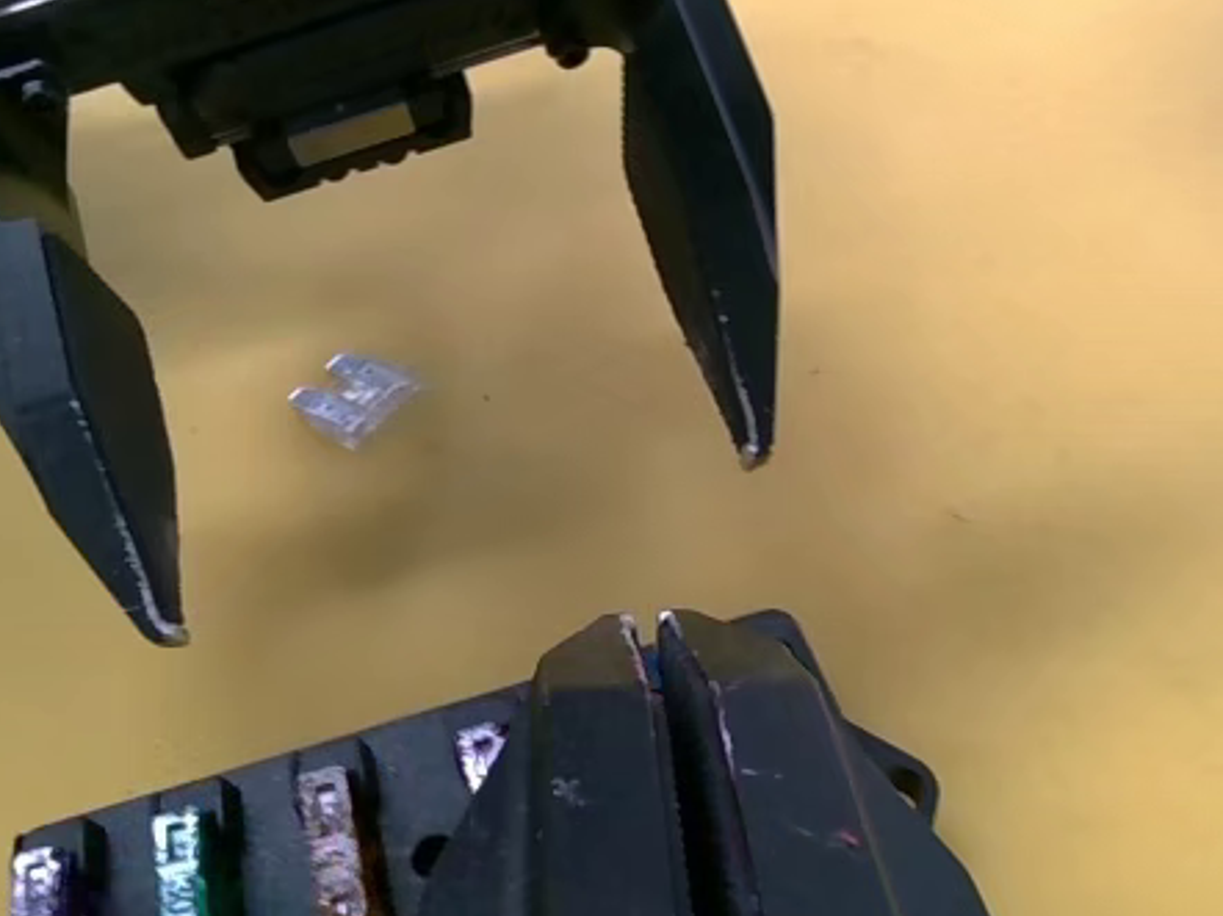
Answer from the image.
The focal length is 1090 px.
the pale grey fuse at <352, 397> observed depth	19 cm
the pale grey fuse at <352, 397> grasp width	2 cm
